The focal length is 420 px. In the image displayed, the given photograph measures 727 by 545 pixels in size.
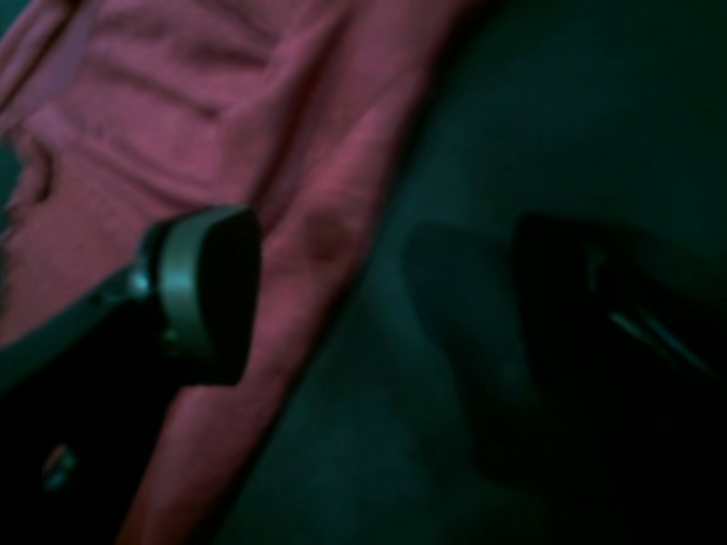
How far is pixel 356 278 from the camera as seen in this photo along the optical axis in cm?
17.0

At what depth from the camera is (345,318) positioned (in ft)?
0.577

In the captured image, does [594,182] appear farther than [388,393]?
No

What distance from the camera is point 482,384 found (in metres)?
0.141

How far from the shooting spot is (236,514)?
0.245m

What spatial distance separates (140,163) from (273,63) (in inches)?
5.07

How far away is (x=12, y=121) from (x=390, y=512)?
0.462m

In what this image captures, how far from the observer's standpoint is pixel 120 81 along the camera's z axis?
10.56 inches

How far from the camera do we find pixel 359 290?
170 millimetres

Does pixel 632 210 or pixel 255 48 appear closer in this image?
pixel 632 210

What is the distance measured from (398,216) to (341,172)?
0.031 metres

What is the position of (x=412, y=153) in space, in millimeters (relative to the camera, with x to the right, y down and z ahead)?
(18, -43, 148)

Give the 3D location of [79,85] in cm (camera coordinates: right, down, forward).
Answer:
(-20.6, -13.6, 30.8)

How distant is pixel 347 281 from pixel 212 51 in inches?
5.41

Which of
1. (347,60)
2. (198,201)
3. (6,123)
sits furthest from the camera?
(6,123)

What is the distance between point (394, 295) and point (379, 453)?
0.224ft

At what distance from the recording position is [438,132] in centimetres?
14.1

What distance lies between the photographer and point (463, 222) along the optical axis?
139mm

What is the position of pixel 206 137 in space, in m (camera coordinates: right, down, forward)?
(-0.081, -0.070, 0.220)

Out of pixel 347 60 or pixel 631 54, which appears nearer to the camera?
pixel 631 54

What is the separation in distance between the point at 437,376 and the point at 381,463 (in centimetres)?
5.1

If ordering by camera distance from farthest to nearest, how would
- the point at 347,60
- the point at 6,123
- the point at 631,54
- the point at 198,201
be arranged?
the point at 6,123 > the point at 198,201 > the point at 347,60 > the point at 631,54

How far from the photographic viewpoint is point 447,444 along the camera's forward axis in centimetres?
15.2
